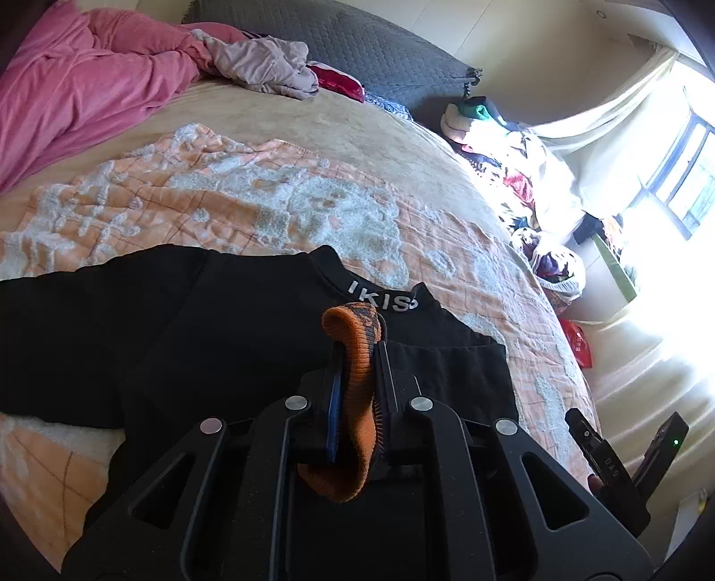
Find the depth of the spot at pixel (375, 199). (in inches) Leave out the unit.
19.3
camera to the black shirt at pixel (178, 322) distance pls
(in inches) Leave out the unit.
7.1
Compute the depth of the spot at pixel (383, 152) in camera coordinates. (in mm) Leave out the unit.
747
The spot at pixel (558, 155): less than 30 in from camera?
no
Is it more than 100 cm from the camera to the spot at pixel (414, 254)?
no
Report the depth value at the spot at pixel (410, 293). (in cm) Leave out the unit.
31.0
